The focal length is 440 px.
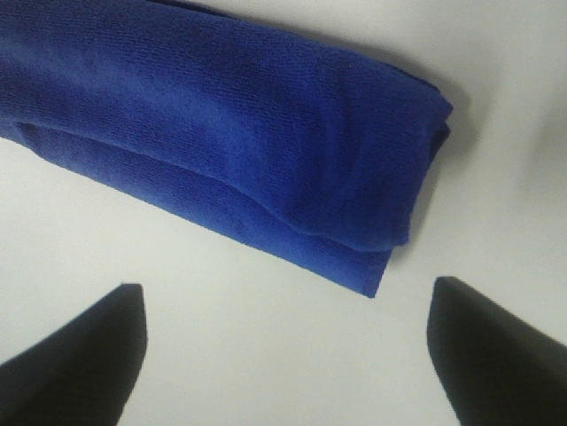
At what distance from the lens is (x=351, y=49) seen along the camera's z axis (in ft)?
0.56

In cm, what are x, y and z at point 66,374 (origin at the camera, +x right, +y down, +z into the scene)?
(-3.9, 3.1, 8.0)

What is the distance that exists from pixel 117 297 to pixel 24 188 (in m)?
0.21

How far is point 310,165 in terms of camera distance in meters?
0.16

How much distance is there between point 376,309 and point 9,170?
9.06 inches

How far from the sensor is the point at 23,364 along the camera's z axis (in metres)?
0.08

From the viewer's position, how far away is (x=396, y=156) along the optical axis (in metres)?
0.15

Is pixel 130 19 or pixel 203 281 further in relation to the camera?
pixel 203 281

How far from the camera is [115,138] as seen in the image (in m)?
0.19

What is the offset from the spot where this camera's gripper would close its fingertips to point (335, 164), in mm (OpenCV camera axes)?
(18, -43, 39)

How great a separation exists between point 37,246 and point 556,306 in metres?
0.29

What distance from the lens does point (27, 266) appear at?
30.0 centimetres

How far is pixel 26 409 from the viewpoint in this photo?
0.07 meters

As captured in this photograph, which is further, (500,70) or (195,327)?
(195,327)

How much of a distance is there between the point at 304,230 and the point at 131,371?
0.08 m

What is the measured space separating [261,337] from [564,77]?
18.2 cm

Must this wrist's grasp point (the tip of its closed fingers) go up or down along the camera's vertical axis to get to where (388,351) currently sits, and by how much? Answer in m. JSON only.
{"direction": "down", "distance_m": 0.042}

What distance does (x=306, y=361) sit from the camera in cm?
23.5

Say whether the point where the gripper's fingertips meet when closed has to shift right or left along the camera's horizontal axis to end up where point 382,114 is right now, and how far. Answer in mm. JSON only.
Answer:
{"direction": "right", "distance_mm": 33}

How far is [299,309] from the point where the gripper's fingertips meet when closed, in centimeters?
10.7

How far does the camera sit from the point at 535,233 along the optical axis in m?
0.17

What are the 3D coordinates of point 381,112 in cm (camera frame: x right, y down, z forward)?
(3.3, -2.9, 15.1)

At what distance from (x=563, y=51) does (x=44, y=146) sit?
0.724 feet

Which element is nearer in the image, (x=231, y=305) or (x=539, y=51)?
(x=539, y=51)

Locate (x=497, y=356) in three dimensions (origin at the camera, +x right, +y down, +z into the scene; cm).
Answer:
(4.2, 3.1, 8.8)
